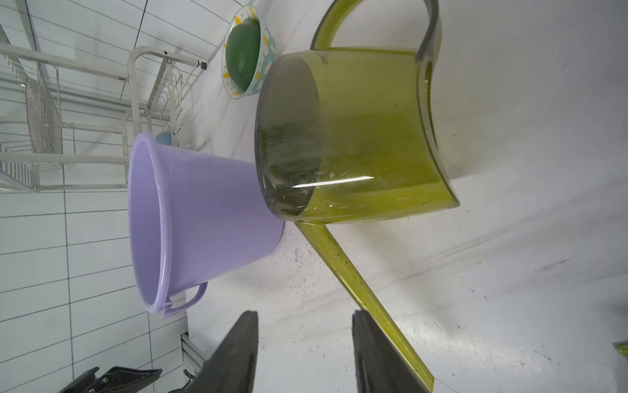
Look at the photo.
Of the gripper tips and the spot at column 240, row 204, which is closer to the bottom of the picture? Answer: the gripper tips
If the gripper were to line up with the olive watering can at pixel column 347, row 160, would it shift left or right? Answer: right
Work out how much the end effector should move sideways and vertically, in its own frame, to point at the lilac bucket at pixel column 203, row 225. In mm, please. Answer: left 113 / down 48
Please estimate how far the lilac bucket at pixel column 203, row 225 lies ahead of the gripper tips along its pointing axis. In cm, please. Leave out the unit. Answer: 14.1
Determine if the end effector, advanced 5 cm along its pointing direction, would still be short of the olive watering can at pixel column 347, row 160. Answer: yes
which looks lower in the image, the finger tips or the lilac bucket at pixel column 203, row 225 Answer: the finger tips
